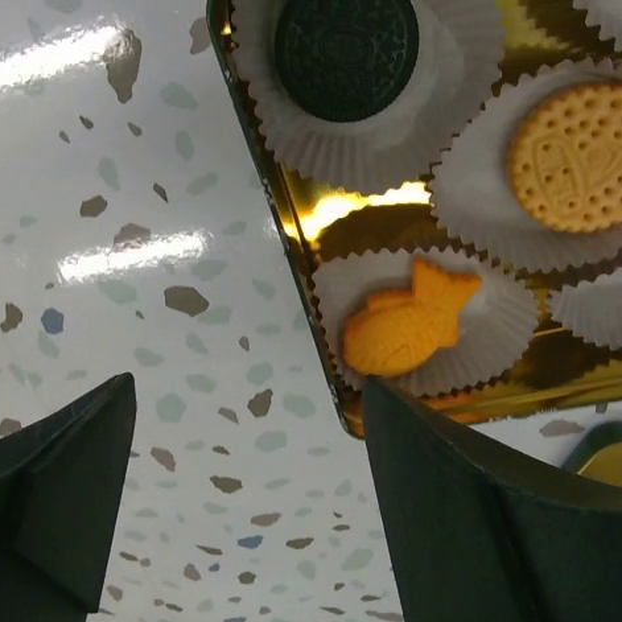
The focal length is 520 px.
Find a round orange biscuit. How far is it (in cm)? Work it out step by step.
Position in the image: (585, 159)
Endpoints: (585, 85), (585, 233)
Apparent size = 233 - 85 = 148 px
Actual size ≈ 4.8 cm
Distance from the camera = focal length * actual size / apparent size = 520 * 4.8 / 148 = 16.9 cm
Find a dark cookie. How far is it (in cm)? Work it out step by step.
Position in the image: (345, 53)
Endpoints: (274, 61), (415, 61)
Apparent size = 415 - 274 = 141 px
Actual size ≈ 4.5 cm
Distance from the camera = focal length * actual size / apparent size = 520 * 4.5 / 141 = 16.6 cm
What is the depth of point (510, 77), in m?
0.167
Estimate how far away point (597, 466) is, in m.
0.270
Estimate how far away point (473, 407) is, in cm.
20.4
